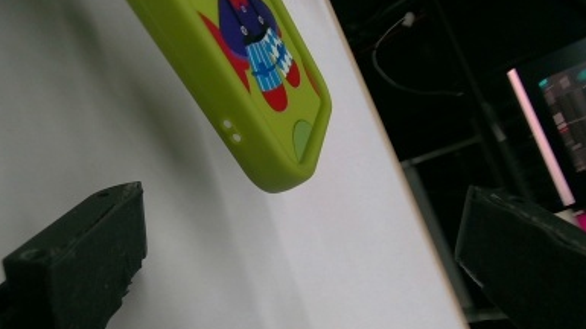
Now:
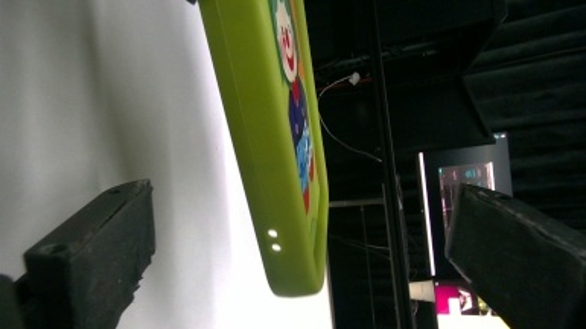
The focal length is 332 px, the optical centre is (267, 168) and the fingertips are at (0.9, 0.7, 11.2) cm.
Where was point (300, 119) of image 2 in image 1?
[253, 25]
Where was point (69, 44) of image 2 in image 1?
[58, 29]
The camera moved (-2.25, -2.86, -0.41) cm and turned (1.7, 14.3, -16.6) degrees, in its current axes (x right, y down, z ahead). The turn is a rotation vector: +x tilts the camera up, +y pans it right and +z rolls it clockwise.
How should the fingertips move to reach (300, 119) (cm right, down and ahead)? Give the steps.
Same point in image 1: (253, 25)
Lens distortion: small
Without the rotation = (253, 25) rotated by (-1.7, -14.3, 16.6) degrees = (211, 23)
Parallax in y = 23 − 119 = -96 px
Pixels from centre = 23 − 168 = -145 px
Depth = (focal length × move down − pixels from centre × move ahead) ÷ parallax = (332 × (-2.86) − (-145) × (-0.41)) ÷ (-96) = (-949.52 − 59.45) ÷ (-96) = -1008.97 ÷ (-96) = 10.5 cm
Right of the camera = (x − centre x) × depth ÷ focal length = (300 − 267) × 10.5 ÷ 332 = 1.0 cm
Down from the camera = (y − centre y) × depth ÷ focal length = (119 − 168) × 10.5 ÷ 332 = -1.5 cm
Offset = (right, down, depth) − fingertips = (1.0, -1.5, 10.5) − (0.9, 0.7, 11.2) = (0.1, -2.2, -0.7) cm
Between the fingers? no
